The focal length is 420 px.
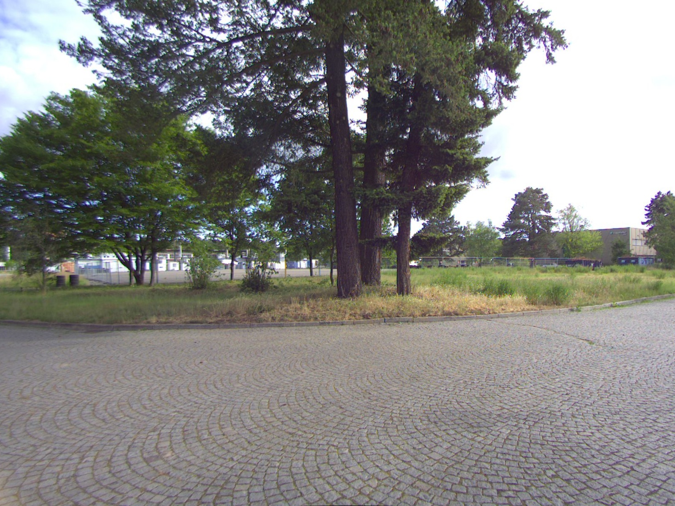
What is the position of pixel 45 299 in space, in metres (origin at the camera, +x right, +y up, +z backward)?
(-10.30, -1.58, -15.02)

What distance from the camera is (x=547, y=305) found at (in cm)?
1333

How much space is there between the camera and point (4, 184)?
2253 cm

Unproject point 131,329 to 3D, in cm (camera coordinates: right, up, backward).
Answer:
(-500, -180, -1026)

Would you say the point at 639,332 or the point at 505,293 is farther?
the point at 505,293

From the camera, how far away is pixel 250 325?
10.5m

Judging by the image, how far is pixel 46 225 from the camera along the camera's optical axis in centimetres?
2030

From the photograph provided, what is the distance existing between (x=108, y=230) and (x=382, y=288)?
18720 millimetres

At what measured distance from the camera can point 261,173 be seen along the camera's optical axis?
16713 millimetres

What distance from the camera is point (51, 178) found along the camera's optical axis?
21.3 metres

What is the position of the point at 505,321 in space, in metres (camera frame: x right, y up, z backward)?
(4.18, -1.63, -10.17)

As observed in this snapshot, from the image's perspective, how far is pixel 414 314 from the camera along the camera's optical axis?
1164 centimetres

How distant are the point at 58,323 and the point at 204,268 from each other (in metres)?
9.34

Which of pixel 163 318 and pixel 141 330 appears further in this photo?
pixel 163 318

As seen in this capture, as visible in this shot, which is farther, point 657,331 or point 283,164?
point 283,164

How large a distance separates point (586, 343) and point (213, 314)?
28.7 feet

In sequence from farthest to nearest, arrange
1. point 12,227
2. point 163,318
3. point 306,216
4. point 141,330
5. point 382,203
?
point 12,227
point 306,216
point 382,203
point 163,318
point 141,330

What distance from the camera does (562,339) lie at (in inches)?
297

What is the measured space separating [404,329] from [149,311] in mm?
7630

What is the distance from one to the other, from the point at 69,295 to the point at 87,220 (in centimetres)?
791

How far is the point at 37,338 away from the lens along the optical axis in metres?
9.05

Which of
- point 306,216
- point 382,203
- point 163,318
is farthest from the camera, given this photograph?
point 306,216

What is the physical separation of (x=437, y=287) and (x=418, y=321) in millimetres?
4367
